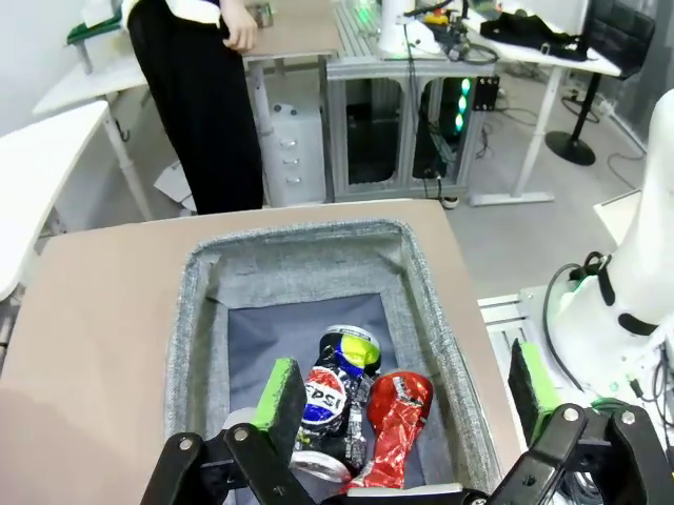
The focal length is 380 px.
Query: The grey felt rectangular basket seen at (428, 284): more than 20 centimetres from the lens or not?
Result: yes
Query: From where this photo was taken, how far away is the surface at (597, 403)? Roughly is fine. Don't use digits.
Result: forty-one centimetres
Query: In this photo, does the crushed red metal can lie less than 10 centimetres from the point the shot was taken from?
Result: no
